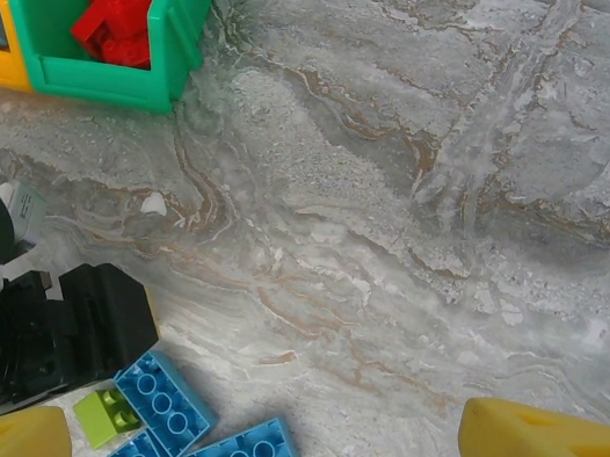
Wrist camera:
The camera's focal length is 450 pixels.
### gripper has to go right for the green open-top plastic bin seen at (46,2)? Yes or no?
no

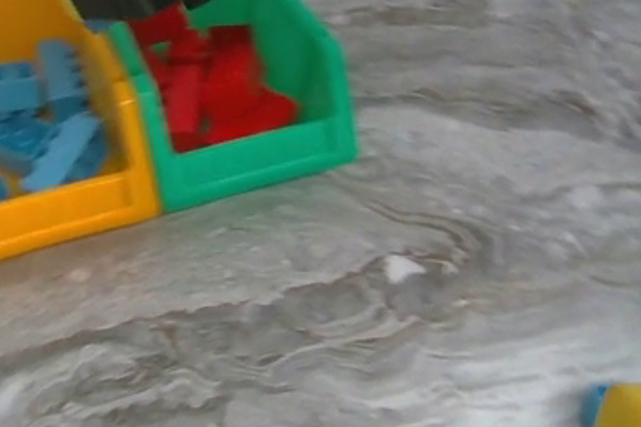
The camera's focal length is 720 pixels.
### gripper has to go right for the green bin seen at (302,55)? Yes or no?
yes

